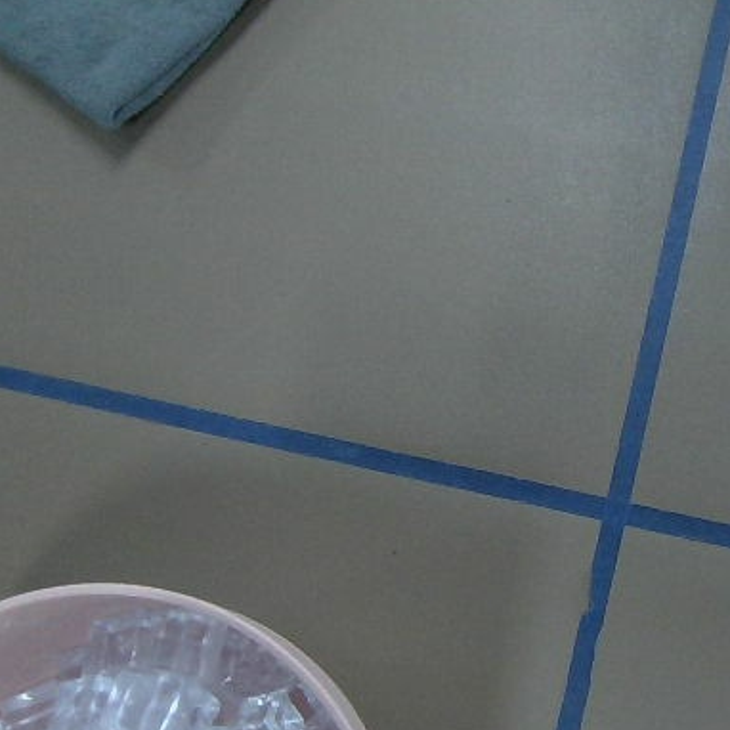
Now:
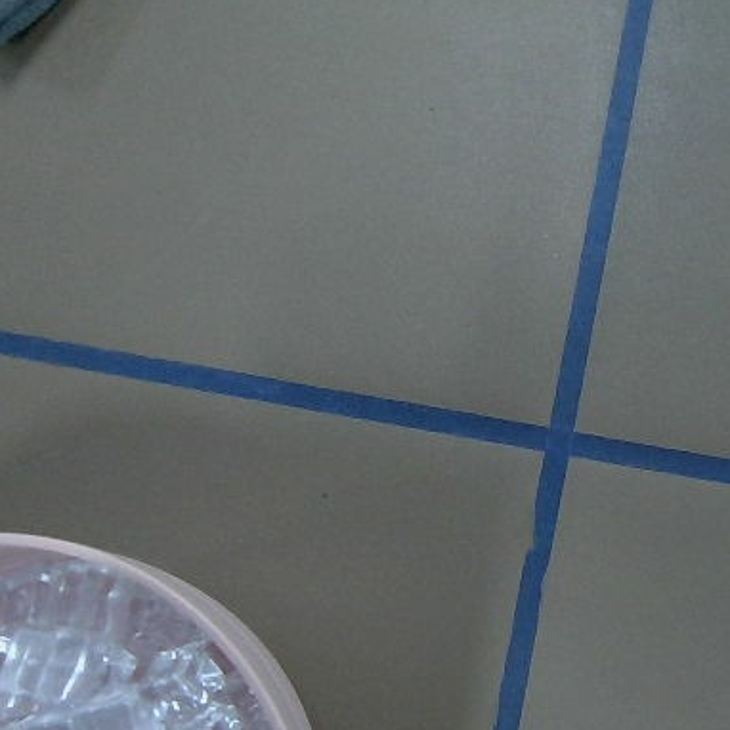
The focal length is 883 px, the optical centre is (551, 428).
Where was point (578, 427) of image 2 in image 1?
[634, 499]
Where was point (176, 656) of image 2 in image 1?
[263, 702]
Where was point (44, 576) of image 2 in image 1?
[145, 622]
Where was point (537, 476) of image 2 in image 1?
[595, 543]
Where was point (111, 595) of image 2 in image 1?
[204, 642]
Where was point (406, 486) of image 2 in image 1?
[471, 547]
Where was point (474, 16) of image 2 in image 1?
[550, 118]
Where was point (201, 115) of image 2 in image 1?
[296, 198]
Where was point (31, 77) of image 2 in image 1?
[141, 156]
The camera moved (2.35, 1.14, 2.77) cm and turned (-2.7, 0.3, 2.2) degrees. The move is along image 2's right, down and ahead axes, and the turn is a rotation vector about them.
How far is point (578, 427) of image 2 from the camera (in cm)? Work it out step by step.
Same point in image 1: (634, 499)
Lens distortion: small
With the camera's turn undone = (634, 499) rotated by (2.7, -0.3, -2.2) degrees = (631, 454)
Parallax in x = 631 − 578 = 53 px
Pixels from centre = 631 − 551 = 80 px
Depth = (focal length × move right − pixels from centre × move ahead) / parallax = (883 × 2.35 − 80 × 2.77) / 53 = (2075.05 − 221.6) / 53 = 1853.45 / 53 = 35.0 cm
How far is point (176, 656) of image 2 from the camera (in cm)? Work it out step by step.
Same point in image 1: (263, 702)
Lens distortion: small
With the camera's turn undone = (263, 702) rotated by (2.7, -0.3, -2.2) degrees = (272, 668)
Parallax in x = 272 − 176 = 96 px
Pixels from centre = 272 − 551 = -279 px
Depth = (focal length × move right − pixels from centre × move ahead) / parallax = (883 × 2.35 − (-279) × 2.77) / 96 = (2075.05 − (-772.83)) / 96 = 2847.88 / 96 = 29.7 cm
